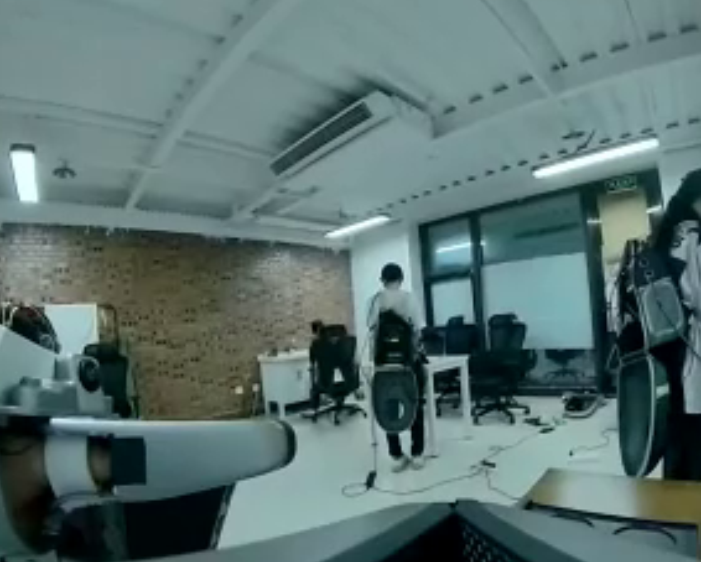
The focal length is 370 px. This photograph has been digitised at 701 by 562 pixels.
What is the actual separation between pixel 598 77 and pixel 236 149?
314.9cm

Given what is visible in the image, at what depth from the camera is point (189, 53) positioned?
2.35 meters

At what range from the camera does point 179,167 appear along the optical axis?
12.806ft

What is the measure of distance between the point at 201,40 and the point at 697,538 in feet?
9.88

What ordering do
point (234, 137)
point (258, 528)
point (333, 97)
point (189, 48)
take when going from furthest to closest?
point (234, 137) > point (333, 97) > point (189, 48) > point (258, 528)

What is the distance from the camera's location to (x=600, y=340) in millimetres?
3426

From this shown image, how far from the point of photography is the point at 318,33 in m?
2.24

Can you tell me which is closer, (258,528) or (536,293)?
(258,528)

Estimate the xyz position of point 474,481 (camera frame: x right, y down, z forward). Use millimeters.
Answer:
(724, 1258, 2036)

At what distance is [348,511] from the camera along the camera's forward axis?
2.01 m

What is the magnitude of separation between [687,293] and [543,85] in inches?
79.44

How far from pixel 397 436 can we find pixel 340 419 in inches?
67.78

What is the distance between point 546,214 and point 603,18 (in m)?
2.62

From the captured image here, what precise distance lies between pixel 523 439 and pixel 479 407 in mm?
1023

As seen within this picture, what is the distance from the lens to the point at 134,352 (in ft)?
14.42

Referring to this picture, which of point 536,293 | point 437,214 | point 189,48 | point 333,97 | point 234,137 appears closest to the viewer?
point 189,48

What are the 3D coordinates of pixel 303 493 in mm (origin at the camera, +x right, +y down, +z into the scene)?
(-378, 1418, 2357)

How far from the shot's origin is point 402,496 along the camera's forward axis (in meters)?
2.06

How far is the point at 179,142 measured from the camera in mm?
3426

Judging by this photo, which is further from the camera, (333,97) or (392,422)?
(333,97)

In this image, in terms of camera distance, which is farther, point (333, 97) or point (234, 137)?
point (234, 137)

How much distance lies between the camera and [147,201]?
15.216 feet

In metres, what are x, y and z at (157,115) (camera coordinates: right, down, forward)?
(-1.629, -1.358, 3.021)
